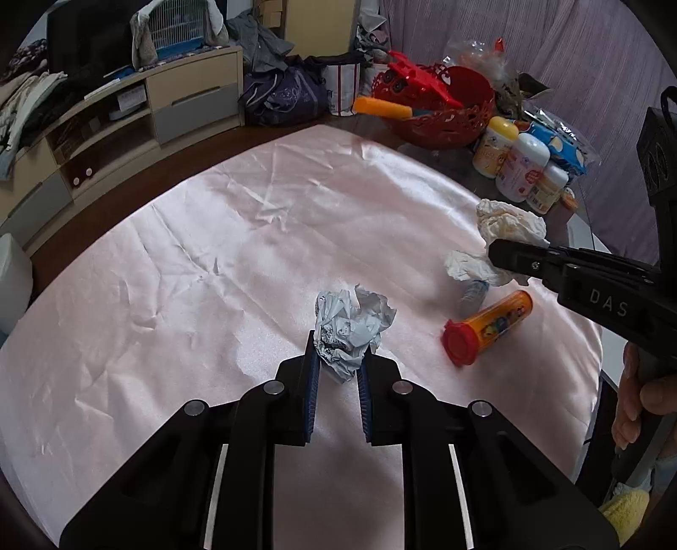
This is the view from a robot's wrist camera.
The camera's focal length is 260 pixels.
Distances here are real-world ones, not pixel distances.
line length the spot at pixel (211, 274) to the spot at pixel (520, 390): 0.274 m.
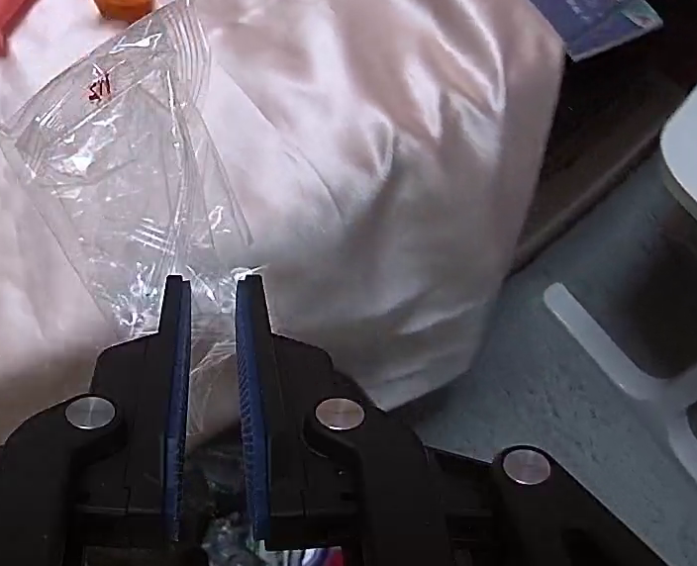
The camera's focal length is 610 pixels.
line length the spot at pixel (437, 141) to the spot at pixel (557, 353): 0.423 m.
